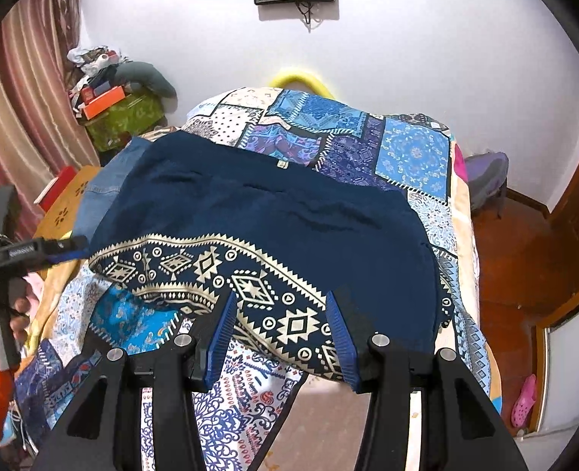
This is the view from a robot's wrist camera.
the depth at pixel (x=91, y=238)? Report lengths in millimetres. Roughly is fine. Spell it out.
Two hundred sixty-eight millimetres.
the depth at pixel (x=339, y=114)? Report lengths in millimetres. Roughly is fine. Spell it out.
Five hundred thirty-four millimetres.
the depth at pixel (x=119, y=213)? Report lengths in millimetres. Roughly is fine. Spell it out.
Two hundred fifty-eight millimetres.
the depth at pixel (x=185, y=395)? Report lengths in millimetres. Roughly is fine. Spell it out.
Fifty millimetres.
